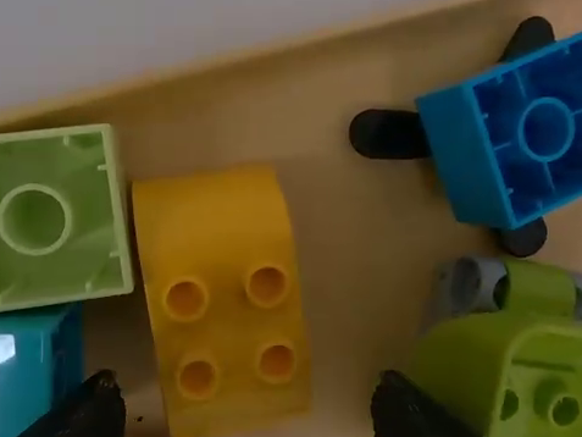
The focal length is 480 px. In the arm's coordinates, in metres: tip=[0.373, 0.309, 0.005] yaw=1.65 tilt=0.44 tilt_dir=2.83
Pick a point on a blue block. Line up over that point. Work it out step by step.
Blue block: at (544, 130)
Spot straight below the gripper: (241, 388)
Offset right in the image: about 0.066 m
Offset up in the image: about 0.054 m
Image right, in the arm's axes = (cos(yaw), sin(yaw)) = (cos(1.65), sin(1.65)) = (-0.079, 0.997)
Image up, in the arm's axes = (-sin(yaw), cos(yaw)) = (-0.997, -0.079)
Move = offset right * image right + offset up * image up = 0.066 * (-0.079, 0.997) + 0.054 * (-0.997, -0.079) = (-0.059, 0.062) m
Target = tip + move = (0.373, 0.309) + (-0.059, 0.062) = (0.314, 0.371) m
Distance to move = sqrt((-0.059)^2 + 0.062^2) = 0.086 m
Already lined up (within 0.02 m)? 0.086 >= 0.02, so no
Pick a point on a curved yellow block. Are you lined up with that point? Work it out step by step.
Curved yellow block: at (231, 321)
Spot straight below the gripper: (241, 388)
Offset right in the image: about -0.003 m
Offset up in the image: about 0.014 m
Image right, in the arm's axes = (cos(yaw), sin(yaw)) = (cos(1.65), sin(1.65)) = (-0.079, 0.997)
Image up, in the arm's axes = (-sin(yaw), cos(yaw)) = (-0.997, -0.079)
Move = offset right * image right + offset up * image up = -0.003 * (-0.079, 0.997) + 0.014 * (-0.997, -0.079) = (-0.014, -0.004) m
Target = tip + move = (0.373, 0.309) + (-0.014, -0.004) = (0.359, 0.305) m
Distance to move = sqrt((-0.014)^2 + (-0.004)^2) = 0.015 m
Lined up (within 0.02 m)? 0.015 < 0.02, so yes
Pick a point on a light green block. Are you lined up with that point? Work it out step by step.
Light green block: at (32, 222)
Spot straight below the gripper: (241, 388)
Offset right in the image: about -0.041 m
Offset up in the image: about 0.034 m
Image right, in the arm's axes = (cos(yaw), sin(yaw)) = (cos(1.65), sin(1.65)) = (-0.079, 0.997)
Image up, in the arm's axes = (-sin(yaw), cos(yaw)) = (-0.997, -0.079)
Move = offset right * image right + offset up * image up = -0.041 * (-0.079, 0.997) + 0.034 * (-0.997, -0.079) = (-0.031, -0.044) m
Target = tip + move = (0.373, 0.309) + (-0.031, -0.044) = (0.342, 0.265) m
Distance to move = sqrt((-0.031)^2 + (-0.044)^2) = 0.054 m
Lined up (within 0.02 m)? 0.054 >= 0.02, so no
